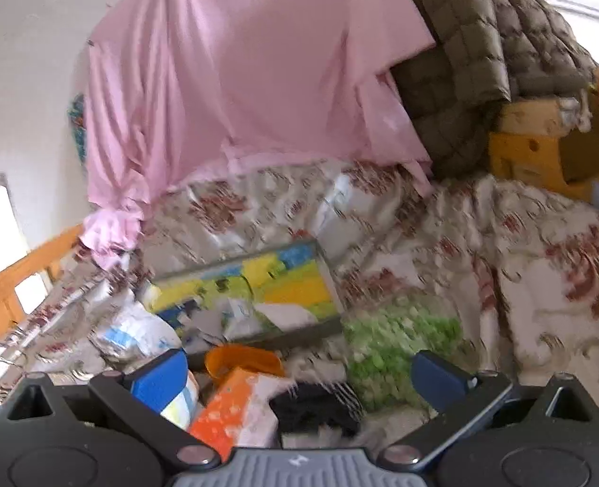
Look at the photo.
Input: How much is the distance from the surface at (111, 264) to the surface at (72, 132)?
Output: Estimated: 82 centimetres.
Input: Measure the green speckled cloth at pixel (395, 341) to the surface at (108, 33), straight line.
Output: Roughly 143 centimetres in a straight line.
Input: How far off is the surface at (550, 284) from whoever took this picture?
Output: That's 33 centimetres.
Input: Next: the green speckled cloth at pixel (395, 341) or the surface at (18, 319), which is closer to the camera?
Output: Looks like the green speckled cloth at pixel (395, 341).
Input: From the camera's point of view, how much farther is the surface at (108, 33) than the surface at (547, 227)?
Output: 61 centimetres.
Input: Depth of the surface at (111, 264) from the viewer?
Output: Maybe 74 centimetres.
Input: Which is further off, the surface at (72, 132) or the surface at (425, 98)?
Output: The surface at (72, 132) lies farther out.
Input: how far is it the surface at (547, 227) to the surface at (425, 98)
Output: Best guess: 50 centimetres.
